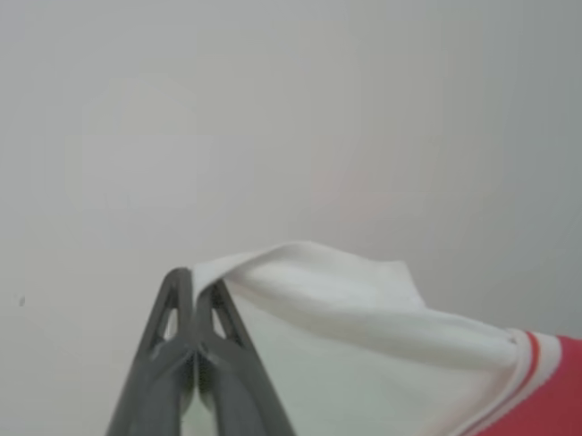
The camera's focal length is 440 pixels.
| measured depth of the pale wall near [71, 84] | 0.30 m |
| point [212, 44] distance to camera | 0.34 m |
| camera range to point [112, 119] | 0.32 m |
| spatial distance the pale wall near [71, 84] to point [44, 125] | 0.04 m |
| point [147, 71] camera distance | 0.32 m |
